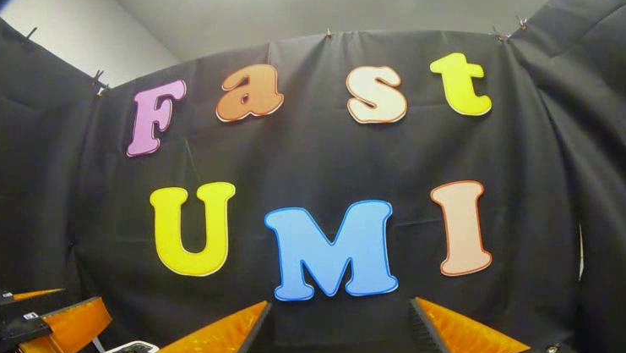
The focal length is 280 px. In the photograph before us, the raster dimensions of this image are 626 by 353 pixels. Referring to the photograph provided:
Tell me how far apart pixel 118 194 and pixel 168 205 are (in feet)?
0.801

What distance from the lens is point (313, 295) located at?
65.4 cm

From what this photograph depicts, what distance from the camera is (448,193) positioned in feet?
2.191

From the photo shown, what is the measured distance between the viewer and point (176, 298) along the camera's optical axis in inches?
26.45

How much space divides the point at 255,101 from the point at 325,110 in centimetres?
22.2

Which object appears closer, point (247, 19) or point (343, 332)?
point (343, 332)

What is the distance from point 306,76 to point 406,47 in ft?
1.266

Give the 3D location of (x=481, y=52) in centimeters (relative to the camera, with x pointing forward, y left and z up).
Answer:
(77.6, -62.1, 54.9)

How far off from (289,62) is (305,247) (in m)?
0.675

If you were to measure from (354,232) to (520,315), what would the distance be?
614 mm

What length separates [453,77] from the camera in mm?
755

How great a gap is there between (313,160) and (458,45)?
0.754 m

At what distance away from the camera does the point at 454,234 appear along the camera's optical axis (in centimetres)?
63.8

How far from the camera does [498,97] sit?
0.711 m

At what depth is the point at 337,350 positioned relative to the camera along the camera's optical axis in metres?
0.609

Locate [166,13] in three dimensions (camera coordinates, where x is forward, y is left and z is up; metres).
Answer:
(1.604, 1.252, 1.555)

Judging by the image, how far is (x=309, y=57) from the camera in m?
0.846

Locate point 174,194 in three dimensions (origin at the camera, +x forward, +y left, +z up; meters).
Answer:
(0.752, 0.429, -0.056)

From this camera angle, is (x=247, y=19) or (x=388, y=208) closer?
(x=388, y=208)

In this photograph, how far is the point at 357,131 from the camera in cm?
74.5
